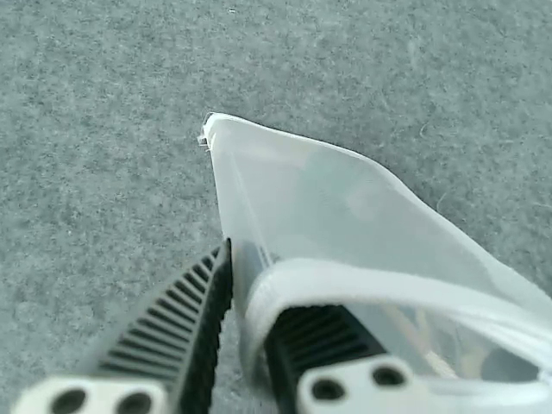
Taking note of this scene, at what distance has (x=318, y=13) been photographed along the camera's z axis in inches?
11.73

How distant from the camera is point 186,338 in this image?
0.293 feet

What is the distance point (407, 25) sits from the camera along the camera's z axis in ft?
1.007

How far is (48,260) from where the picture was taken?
245 millimetres

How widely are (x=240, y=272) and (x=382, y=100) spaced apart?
21.3cm

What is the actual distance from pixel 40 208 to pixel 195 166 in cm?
10.1

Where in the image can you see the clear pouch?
(345, 216)

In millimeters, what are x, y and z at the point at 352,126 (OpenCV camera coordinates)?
(56, -63, 286)

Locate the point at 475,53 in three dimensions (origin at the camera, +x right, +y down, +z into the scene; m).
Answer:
(0.159, -0.125, 0.311)

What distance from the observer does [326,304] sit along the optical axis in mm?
101

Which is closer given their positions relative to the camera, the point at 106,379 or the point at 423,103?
the point at 106,379

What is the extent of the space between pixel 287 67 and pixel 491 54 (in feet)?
0.548

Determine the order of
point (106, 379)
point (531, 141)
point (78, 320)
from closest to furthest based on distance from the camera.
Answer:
point (106, 379) < point (78, 320) < point (531, 141)

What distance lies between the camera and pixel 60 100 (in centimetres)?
26.2

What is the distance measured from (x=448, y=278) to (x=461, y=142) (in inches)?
4.09

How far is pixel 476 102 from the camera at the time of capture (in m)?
0.303

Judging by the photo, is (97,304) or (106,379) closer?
(106,379)

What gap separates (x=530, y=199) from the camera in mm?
294
